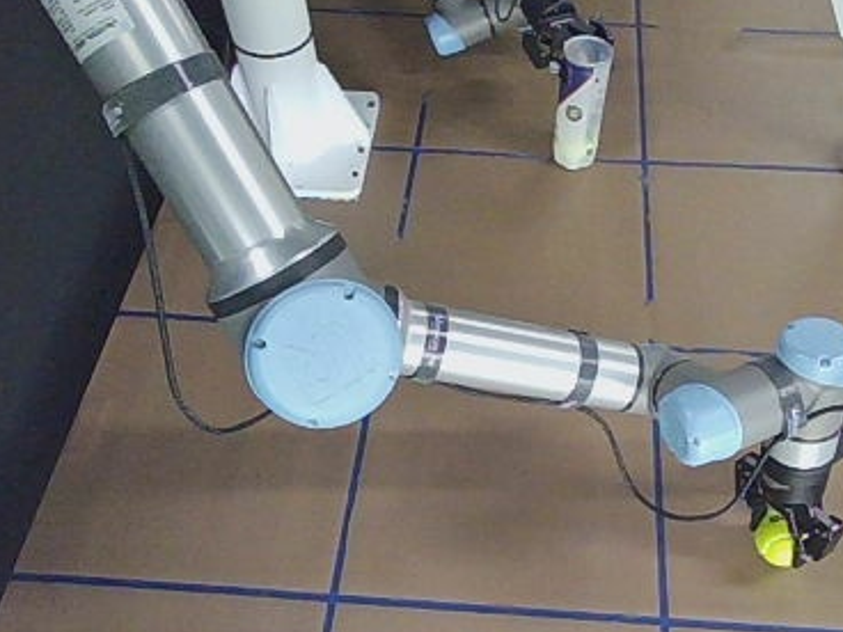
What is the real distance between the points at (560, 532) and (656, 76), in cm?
96.3
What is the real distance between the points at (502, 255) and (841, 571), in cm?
66.9
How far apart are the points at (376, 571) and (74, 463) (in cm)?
44.0
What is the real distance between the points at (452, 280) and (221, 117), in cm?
72.5
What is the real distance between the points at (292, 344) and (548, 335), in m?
0.324
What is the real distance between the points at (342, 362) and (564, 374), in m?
0.306
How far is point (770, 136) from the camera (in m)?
1.512
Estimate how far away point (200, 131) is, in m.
0.592
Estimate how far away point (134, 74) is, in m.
0.574
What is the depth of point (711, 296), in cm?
129.7
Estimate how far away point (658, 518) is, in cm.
107.6
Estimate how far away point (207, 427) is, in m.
1.162
